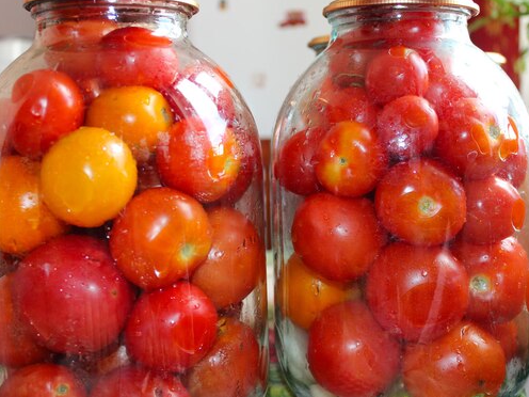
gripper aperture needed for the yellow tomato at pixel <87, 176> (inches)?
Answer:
1.9 inches
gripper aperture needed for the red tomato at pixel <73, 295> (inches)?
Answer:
2.3 inches
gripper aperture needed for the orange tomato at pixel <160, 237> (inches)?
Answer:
2.0 inches
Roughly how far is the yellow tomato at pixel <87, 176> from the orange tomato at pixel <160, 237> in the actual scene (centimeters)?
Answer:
4.5 centimeters
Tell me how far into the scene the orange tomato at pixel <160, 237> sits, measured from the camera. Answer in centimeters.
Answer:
47.4 centimeters
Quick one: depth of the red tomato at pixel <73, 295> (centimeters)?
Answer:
46.9 centimeters
